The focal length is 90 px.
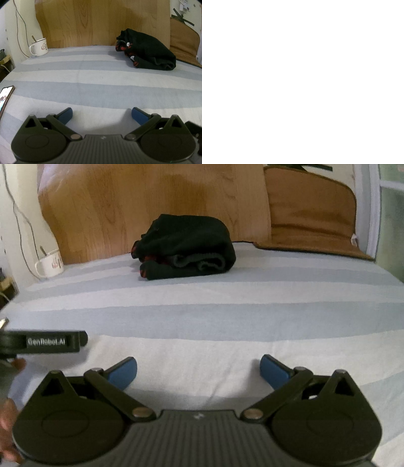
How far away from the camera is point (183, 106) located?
0.149 m

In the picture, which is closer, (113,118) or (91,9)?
(113,118)

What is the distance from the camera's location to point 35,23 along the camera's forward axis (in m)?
0.380

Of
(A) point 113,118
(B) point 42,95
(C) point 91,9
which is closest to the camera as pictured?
(A) point 113,118

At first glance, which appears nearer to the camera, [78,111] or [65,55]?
[78,111]

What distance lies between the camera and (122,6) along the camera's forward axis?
1.115 ft

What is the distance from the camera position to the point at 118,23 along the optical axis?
40.6 cm

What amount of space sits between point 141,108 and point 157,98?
50mm

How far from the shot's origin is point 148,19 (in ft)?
1.210

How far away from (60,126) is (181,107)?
221 millimetres

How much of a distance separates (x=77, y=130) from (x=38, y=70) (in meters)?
0.274

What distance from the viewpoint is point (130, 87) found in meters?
0.200

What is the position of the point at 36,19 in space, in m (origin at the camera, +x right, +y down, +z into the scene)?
(-0.417, -0.416, 0.361)

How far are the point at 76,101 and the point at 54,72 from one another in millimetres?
148

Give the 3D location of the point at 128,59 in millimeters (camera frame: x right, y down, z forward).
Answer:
(90, -92, 313)

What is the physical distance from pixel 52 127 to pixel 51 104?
107 millimetres

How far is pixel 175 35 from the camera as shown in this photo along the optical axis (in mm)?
378

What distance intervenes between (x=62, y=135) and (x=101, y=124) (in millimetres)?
87

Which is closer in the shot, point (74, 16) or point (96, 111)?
point (96, 111)

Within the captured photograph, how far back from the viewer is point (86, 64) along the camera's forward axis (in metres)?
0.290

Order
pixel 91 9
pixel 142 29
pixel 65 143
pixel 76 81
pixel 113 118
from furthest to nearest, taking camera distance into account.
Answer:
pixel 142 29, pixel 91 9, pixel 76 81, pixel 113 118, pixel 65 143

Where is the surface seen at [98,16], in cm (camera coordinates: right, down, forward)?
(-2.0, -35.6, 38.5)

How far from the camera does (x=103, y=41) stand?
477 millimetres
